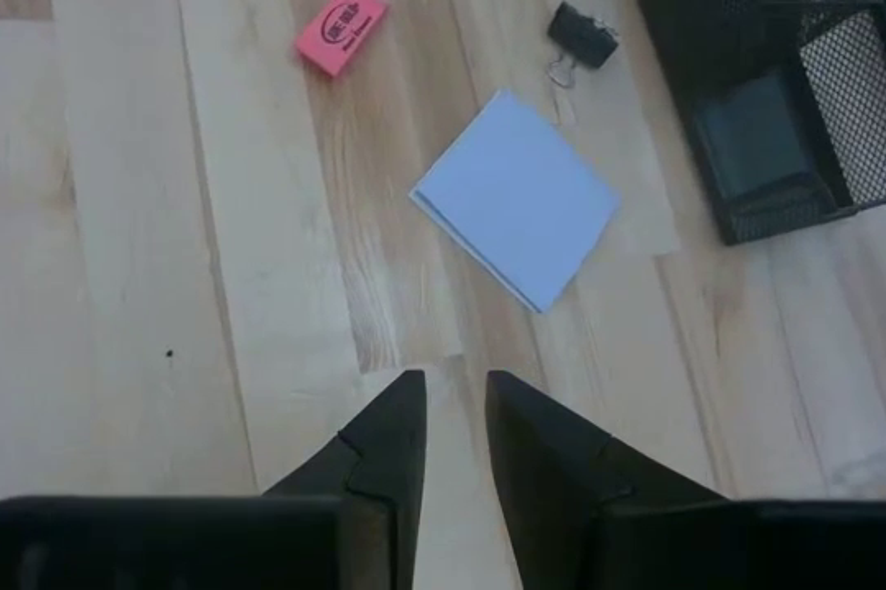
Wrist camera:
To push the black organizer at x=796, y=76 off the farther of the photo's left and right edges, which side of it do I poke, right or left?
right
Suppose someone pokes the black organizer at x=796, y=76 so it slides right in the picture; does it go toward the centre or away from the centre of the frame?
away from the centre
